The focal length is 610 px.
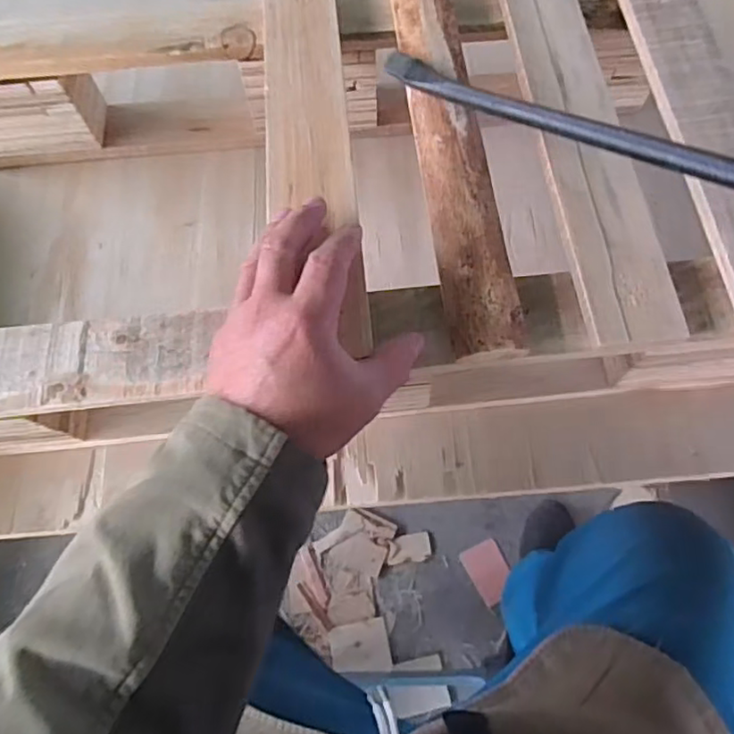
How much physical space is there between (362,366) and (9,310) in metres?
0.38

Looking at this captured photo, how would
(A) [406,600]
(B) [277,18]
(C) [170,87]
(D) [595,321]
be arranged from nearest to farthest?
1. (D) [595,321]
2. (B) [277,18]
3. (C) [170,87]
4. (A) [406,600]

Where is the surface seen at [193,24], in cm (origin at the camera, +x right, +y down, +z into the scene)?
(-14.9, -29.7, 50.6)

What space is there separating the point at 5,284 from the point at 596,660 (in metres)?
0.60

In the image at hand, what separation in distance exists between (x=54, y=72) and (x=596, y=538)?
2.226 ft

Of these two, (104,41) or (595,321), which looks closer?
(595,321)

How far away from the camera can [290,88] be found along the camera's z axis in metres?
0.45

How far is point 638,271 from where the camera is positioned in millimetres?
403

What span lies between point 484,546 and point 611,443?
2.051 ft

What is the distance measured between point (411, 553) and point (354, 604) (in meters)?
0.12

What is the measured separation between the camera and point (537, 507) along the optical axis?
3.495 feet

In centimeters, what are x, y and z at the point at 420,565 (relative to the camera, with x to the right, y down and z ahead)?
(9.4, 33.1, 108.1)

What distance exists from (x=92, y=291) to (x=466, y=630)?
0.80 meters

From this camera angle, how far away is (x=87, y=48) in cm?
49.6

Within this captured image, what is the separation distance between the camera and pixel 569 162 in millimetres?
427

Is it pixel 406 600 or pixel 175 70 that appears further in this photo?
pixel 406 600

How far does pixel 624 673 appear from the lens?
0.49 meters

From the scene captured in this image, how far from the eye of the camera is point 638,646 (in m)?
0.51

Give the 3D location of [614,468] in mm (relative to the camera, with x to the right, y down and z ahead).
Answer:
(201, 79, 497)

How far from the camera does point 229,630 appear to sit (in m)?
0.32

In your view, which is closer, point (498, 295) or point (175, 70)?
point (498, 295)

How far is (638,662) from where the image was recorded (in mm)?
498

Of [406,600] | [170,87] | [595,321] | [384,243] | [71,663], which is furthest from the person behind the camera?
[406,600]
